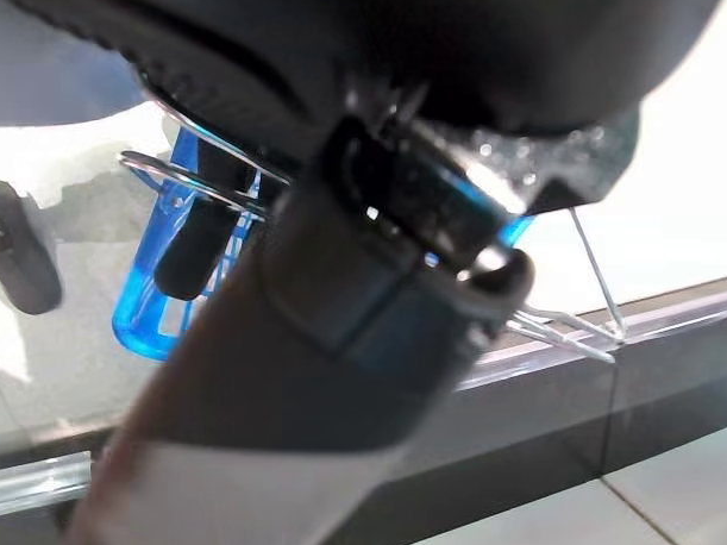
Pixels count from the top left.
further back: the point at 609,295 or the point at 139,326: the point at 609,295
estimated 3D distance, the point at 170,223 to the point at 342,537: 540 mm
